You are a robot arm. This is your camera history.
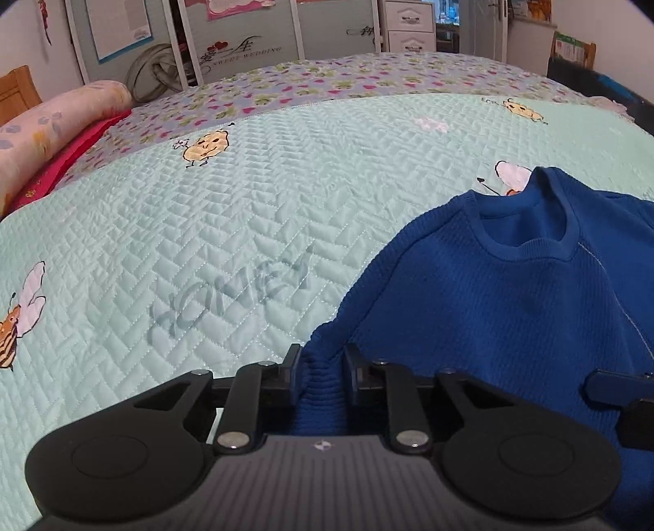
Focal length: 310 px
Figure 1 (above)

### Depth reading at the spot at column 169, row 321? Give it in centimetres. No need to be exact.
19 centimetres

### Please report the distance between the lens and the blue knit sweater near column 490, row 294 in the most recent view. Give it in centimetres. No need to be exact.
16 centimetres

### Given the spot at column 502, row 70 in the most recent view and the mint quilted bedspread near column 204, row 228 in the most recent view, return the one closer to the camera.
the mint quilted bedspread near column 204, row 228 in the most recent view

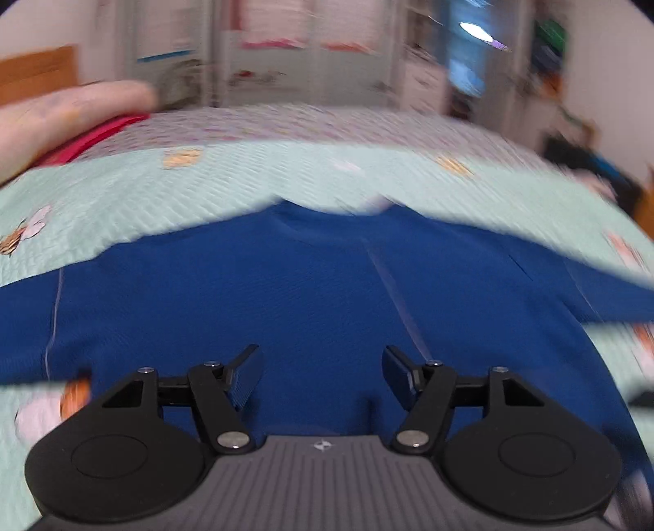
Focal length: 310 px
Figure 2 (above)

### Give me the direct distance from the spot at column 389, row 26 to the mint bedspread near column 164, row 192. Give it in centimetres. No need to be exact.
216 centimetres

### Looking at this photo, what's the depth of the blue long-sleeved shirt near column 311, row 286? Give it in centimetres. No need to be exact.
25 centimetres

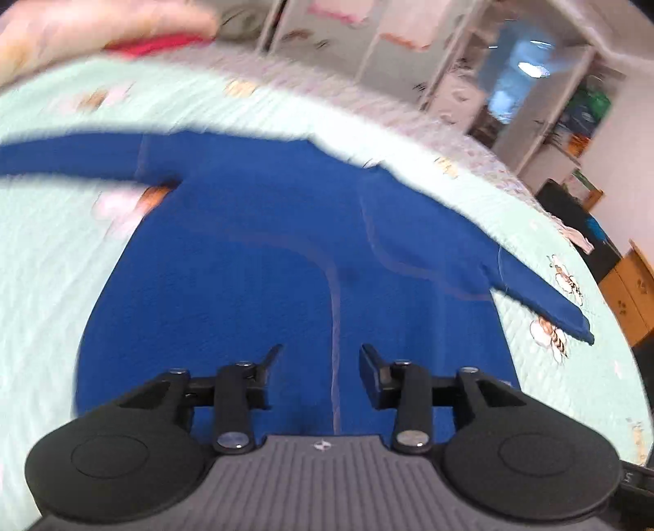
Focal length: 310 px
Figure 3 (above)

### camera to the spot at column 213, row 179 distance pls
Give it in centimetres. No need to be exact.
34 centimetres

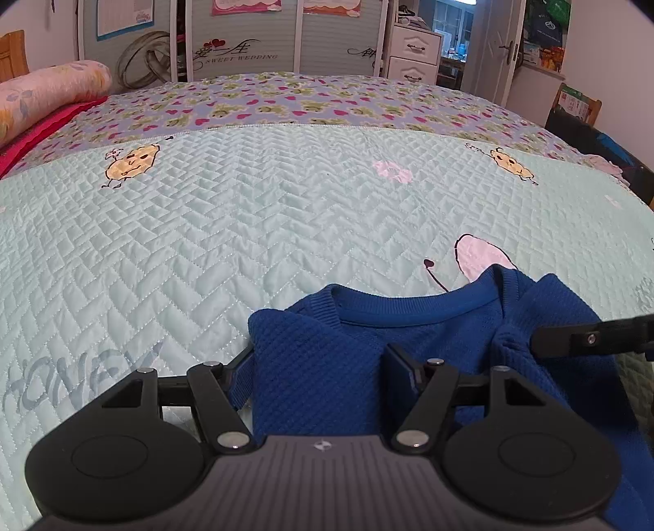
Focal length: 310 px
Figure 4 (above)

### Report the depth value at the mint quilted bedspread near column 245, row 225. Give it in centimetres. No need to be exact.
24 centimetres

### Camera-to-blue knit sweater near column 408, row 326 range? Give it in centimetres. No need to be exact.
17 centimetres

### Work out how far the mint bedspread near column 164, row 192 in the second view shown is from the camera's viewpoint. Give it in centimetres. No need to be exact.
39 centimetres

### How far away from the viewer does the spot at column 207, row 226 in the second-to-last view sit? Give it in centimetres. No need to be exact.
28 centimetres

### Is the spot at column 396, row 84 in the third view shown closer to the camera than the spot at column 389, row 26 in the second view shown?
no

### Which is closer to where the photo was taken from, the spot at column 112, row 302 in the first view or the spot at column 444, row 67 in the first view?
the spot at column 112, row 302 in the first view

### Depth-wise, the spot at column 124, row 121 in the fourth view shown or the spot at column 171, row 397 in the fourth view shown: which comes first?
the spot at column 171, row 397 in the fourth view shown

